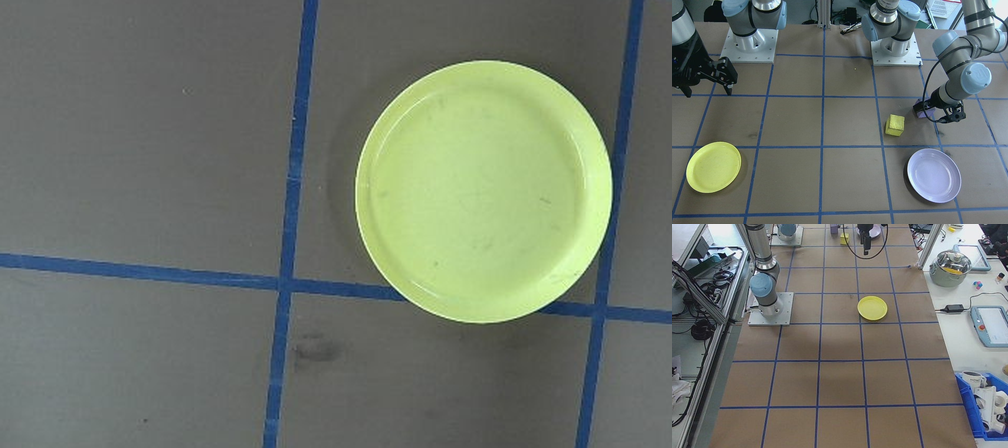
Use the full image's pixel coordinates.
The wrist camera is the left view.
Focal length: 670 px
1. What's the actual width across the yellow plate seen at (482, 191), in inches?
7.3
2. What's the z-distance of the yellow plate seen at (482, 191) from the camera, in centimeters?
48.3
